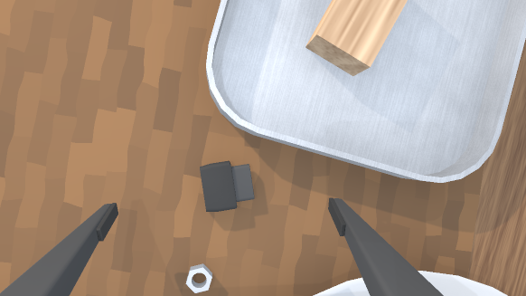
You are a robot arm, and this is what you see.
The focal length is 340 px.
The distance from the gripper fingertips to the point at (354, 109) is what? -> 3.8 inches
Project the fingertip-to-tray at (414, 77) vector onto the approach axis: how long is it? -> 2.4 inches
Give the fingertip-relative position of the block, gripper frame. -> 2.9 inches to the right, 3.5 inches up, 2.0 inches forward
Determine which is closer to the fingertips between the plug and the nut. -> the plug
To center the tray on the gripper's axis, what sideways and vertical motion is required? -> 4.4 inches to the right, 2.0 inches up
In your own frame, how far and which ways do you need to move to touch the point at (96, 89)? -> 2.8 inches to the left, 1.8 inches up, 1.8 inches forward
